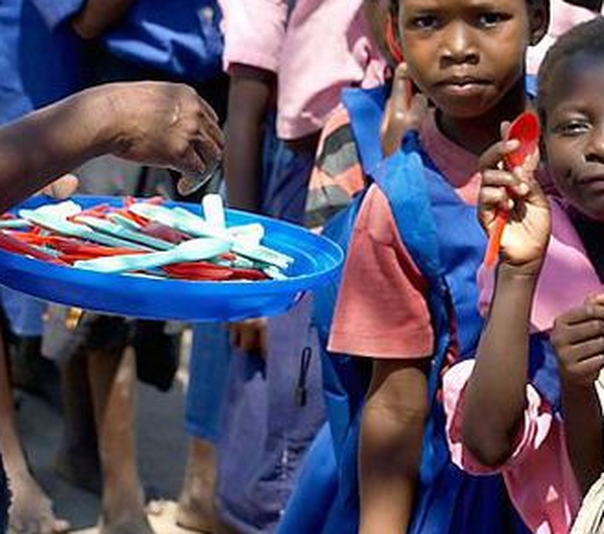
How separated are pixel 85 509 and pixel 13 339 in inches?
29.6

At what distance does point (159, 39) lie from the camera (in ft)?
15.1

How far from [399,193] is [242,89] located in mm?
1209

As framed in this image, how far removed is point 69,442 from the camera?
209 inches

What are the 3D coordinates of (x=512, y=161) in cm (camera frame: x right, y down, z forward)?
(25, -12, 258)

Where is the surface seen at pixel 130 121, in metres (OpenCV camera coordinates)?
(-0.19, -0.16, 2.43)

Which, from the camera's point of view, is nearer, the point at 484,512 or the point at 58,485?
the point at 484,512

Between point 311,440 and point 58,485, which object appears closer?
point 311,440

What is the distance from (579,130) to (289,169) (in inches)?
50.1

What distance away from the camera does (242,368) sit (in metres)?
4.09

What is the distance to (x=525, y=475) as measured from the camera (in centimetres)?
280

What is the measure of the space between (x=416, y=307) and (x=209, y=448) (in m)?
2.20

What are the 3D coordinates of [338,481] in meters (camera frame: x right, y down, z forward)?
(0.05, 0.31, 3.21)

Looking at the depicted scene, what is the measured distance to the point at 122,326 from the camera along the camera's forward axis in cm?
480

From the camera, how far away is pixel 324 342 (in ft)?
10.2

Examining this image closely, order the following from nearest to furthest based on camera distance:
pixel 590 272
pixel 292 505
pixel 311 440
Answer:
pixel 590 272
pixel 292 505
pixel 311 440

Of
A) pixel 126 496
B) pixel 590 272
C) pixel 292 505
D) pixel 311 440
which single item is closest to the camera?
pixel 590 272

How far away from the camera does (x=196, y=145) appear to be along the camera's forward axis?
247cm

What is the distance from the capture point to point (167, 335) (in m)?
4.97

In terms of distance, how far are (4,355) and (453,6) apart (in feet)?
8.10

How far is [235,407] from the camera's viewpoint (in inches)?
162

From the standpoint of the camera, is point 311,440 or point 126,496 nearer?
point 311,440

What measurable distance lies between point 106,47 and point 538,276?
7.11ft
